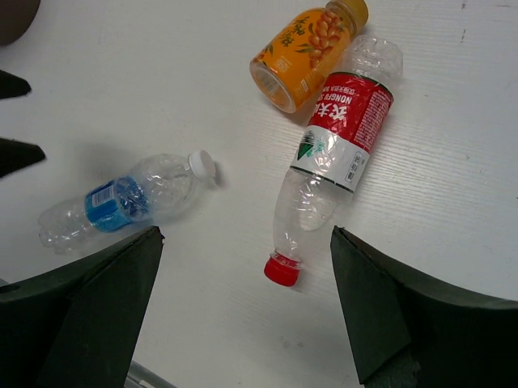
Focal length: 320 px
end effector tip to the red-and-white label seen at (353,103) distance: 16.7 centimetres
end effector approach offset of the cap seen at (281,270): 4.9 centimetres
lateral correction for the orange juice bottle seen at (294,65): right by 3.5 centimetres
